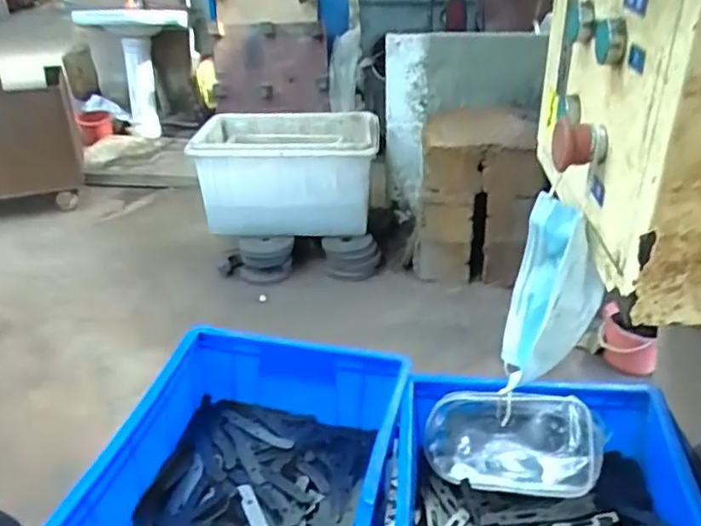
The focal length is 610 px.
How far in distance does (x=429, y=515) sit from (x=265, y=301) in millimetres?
1670

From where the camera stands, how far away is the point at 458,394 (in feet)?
2.430

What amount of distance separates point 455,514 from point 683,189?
1.540 ft

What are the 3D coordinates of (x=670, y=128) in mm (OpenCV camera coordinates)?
(174, -73, 325)

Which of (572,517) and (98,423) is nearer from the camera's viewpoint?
(572,517)

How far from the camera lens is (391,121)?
2.773m

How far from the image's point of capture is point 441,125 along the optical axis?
2.062 m

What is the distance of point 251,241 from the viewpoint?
2261 millimetres

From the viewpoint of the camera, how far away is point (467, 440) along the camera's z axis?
696 millimetres

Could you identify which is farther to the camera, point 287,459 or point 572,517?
point 287,459

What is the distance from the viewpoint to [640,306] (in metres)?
0.381

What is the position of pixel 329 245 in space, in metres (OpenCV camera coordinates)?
(-0.083, -0.069, 2.379)

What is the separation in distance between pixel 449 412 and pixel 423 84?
1901mm

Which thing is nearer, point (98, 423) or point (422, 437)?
point (422, 437)

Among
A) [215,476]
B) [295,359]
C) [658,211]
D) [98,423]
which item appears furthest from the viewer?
[98,423]

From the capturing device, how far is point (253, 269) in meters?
2.291

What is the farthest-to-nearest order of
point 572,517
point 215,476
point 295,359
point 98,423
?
point 98,423, point 295,359, point 215,476, point 572,517

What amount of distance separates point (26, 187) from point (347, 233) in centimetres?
134.8

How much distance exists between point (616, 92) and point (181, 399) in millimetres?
617

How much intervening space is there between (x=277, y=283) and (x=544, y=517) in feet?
5.660

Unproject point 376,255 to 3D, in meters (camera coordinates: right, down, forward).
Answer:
(0.099, -0.027, 2.263)

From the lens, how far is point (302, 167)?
2.149 meters

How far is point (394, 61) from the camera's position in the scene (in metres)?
2.535
